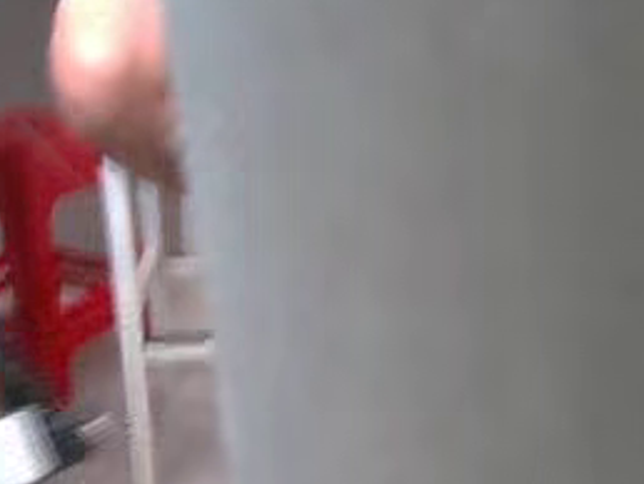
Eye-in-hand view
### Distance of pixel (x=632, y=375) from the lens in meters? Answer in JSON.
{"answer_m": 0.051}

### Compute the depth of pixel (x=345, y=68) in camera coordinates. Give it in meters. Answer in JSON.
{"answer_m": 0.052}

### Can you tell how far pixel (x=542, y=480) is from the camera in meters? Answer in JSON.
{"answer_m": 0.053}

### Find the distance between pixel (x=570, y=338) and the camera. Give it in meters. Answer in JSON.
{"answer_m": 0.051}

